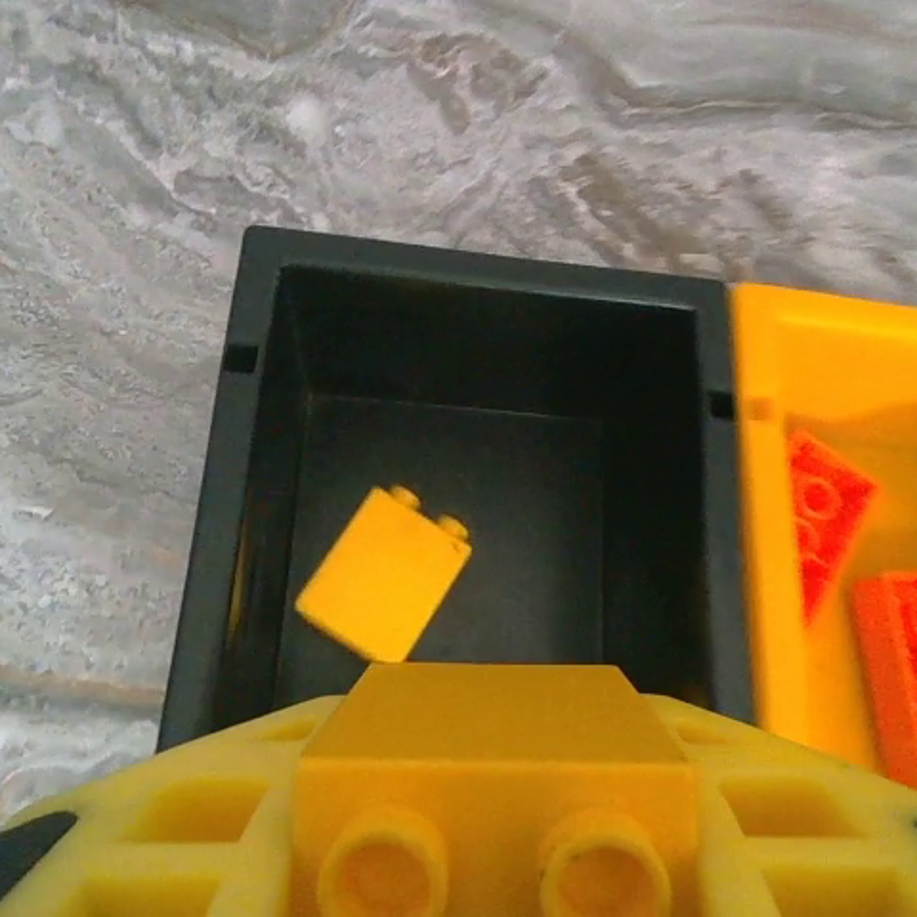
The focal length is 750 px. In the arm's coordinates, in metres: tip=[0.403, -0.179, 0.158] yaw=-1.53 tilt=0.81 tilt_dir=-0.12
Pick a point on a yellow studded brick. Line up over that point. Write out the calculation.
Yellow studded brick: pixel (501, 717)
Going straight down, the gripper lands at: (491, 741)
Gap right in the picture ≈ -0.004 m
Gap up in the picture ≈ 0.002 m
Picture right, in the arm's axes = (cos(yaw), sin(yaw)) = (cos(-1.53), sin(-1.53)) = (0.041, -0.999)
Picture up, in the arm's axes = (-sin(yaw), cos(yaw)) = (0.999, 0.041)
Move = gap right × picture right + gap up × picture up = -0.004 × (0.041, -0.999) + 0.002 × (0.999, 0.041) = (0.002, 0.004) m
Target = tip + move = (0.403, -0.179) + (0.002, 0.004) = (0.405, -0.175) m
Length of the move = √(0.002² + 0.004²) = 0.004 m
Lined up already (within 0.02 m)? 0.004 < 0.02, so yes
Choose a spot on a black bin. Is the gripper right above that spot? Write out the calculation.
Black bin: pixel (472, 272)
Going straight down, the gripper lands at: (491, 741)
Gap right in the picture ≈ 0.005 m, ignoring height (the point only appears left of the landing spot because of the viewpoint)
Gap up in the picture ≈ 0.105 m
Picture right, in the arm's axes = (cos(yaw), sin(yaw)) = (cos(-1.53), sin(-1.53)) = (0.041, -0.999)
Picture up, in the arm's axes = (-sin(yaw), cos(yaw)) = (0.999, 0.041)
Move = gap right × picture right + gap up × picture up = 0.005 × (0.041, -0.999) + 0.105 × (0.999, 0.041) = (0.105, -0.001) m
Target = tip + move = (0.403, -0.179) + (0.105, -0.001) = (0.508, -0.180) m
Length of the move = √(0.105² + (-0.001)²) = 0.105 m
Lined up (within 0.02 m)? 0.105 ≥ 0.02, so no
